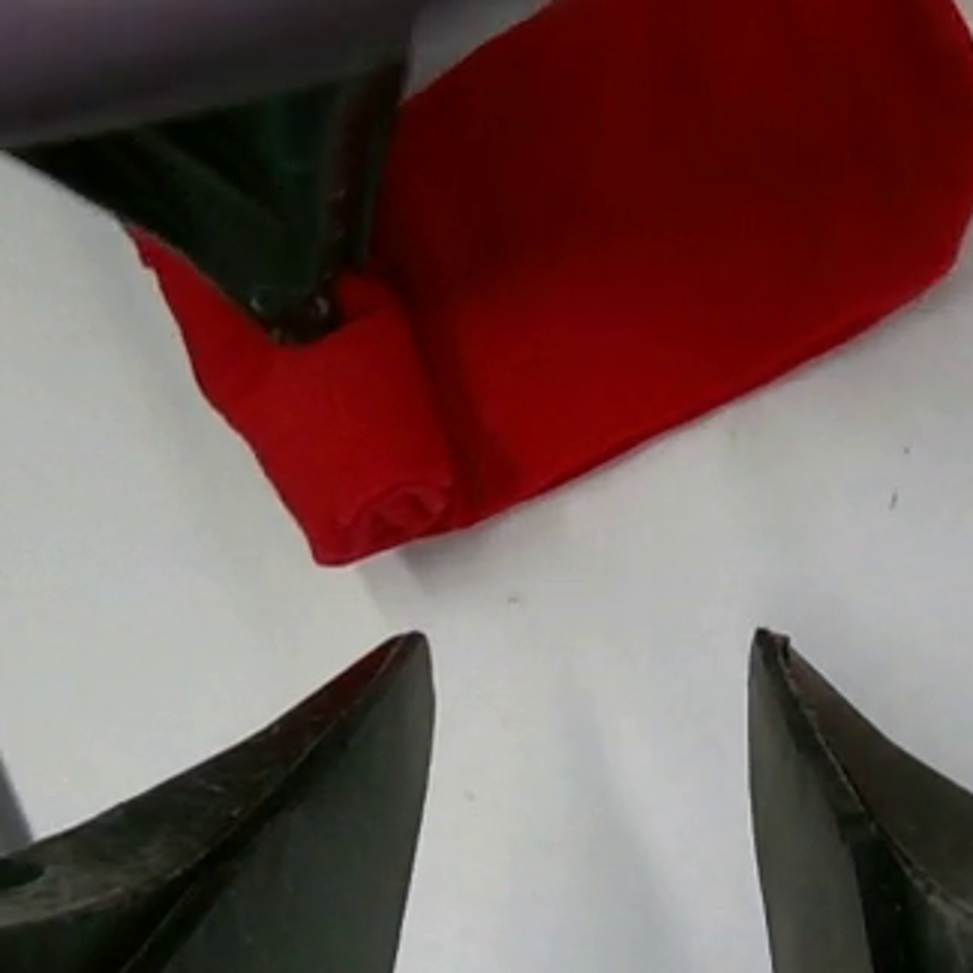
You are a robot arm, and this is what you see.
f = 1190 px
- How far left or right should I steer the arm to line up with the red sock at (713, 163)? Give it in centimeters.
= right: 2.1
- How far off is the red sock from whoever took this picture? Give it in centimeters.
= 22.5
